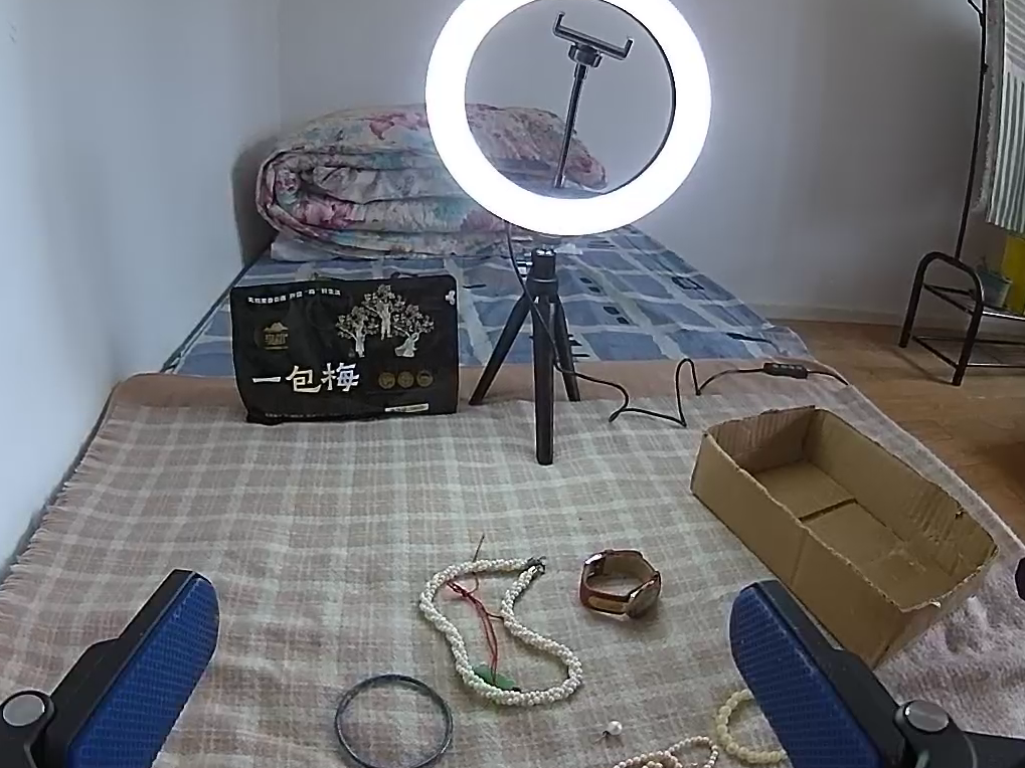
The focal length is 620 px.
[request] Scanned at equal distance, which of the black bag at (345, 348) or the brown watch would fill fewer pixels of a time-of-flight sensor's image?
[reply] the brown watch
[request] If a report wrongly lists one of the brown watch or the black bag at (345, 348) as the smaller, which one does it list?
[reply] the black bag
